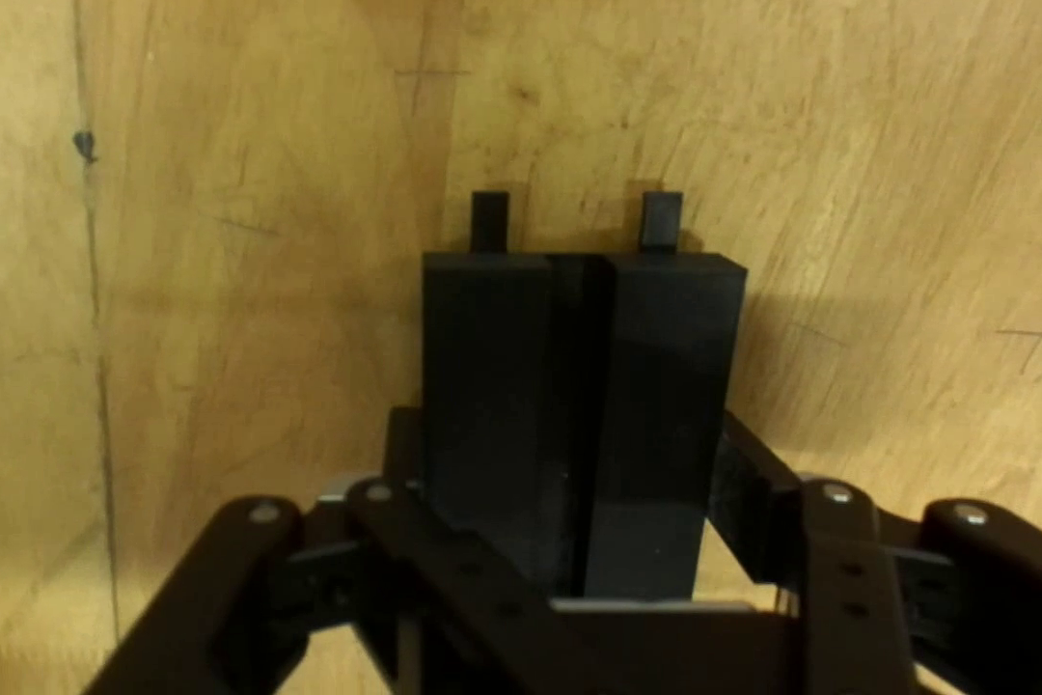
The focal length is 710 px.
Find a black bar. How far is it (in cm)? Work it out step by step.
Position in the image: (675, 291)
Opposite edges: (603, 421), (719, 430)
Size in pixels = sqrt((719 - 603)**2 + (430 - 421)**2) = 116 px
True size ~ 2.4 cm
Depth = focal length * true size / size in pixels = 710 * 2.4 / 116 = 14.7 cm
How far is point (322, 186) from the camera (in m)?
0.152
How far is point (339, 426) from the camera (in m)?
0.171
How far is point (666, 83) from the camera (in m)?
0.145
